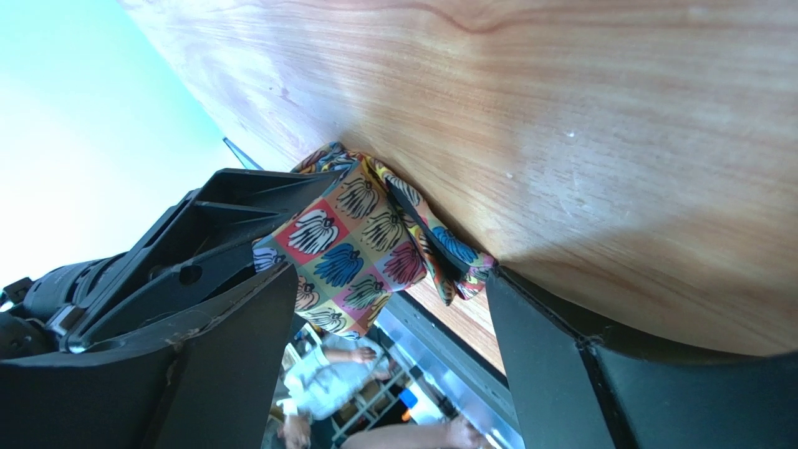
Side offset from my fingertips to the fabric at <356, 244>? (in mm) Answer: Should be 15mm to the left.
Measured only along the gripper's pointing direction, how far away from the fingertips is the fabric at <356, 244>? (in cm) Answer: 1.6cm along the approach axis.
